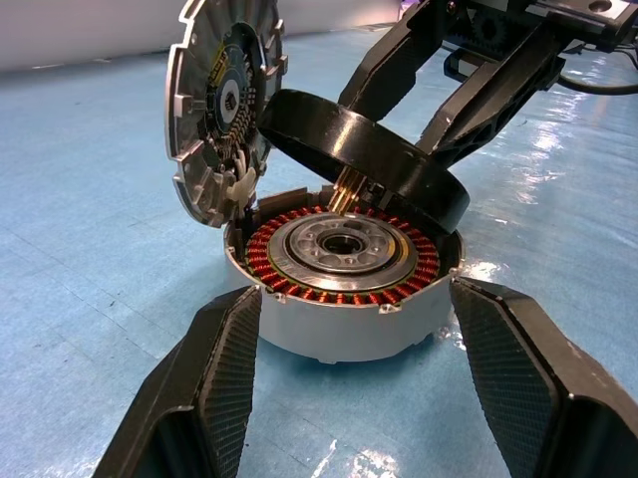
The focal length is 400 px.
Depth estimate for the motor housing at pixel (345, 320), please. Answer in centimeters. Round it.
12cm
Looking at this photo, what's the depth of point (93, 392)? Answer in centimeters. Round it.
13cm
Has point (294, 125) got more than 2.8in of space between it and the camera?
Yes
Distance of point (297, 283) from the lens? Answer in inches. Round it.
5in
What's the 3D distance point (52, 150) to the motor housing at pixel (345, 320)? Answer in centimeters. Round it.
27cm
